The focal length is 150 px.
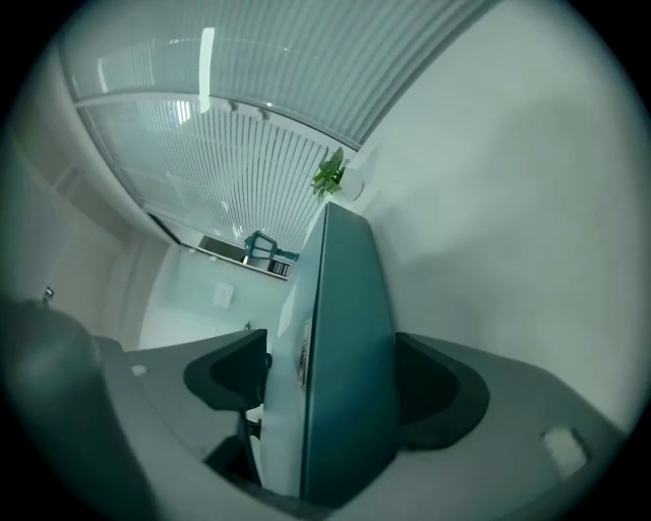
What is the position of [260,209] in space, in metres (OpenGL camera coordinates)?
(-0.327, 0.240, -0.705)

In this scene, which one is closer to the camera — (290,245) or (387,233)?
(387,233)

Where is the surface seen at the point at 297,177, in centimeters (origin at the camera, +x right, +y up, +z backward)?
(-10.6, 28.7, -50.8)

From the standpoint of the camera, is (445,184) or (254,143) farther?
(254,143)

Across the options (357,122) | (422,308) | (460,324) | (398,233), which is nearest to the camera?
(460,324)

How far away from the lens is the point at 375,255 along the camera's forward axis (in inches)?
5.77

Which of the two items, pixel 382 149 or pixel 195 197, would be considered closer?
pixel 382 149

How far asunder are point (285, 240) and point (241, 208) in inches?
13.09

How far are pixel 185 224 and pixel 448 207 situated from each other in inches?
62.92

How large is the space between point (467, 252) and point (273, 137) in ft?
1.72

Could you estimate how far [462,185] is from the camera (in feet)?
0.27

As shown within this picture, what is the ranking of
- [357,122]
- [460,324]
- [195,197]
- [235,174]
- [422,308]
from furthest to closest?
[195,197] > [235,174] > [357,122] > [422,308] > [460,324]

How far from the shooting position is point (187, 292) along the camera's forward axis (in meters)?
1.59

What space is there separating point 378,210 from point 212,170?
707 mm

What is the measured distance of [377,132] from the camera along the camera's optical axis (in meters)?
0.26

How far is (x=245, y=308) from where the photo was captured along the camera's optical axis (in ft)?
5.88

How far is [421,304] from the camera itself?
88 mm

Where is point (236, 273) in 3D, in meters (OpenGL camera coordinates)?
(-1.198, -0.203, -1.855)

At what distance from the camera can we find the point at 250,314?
1794 millimetres

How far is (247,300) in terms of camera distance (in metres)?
1.82

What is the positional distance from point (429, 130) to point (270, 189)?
0.59 metres

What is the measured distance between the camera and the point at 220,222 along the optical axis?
897 millimetres

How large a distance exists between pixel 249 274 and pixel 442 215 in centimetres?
214.4
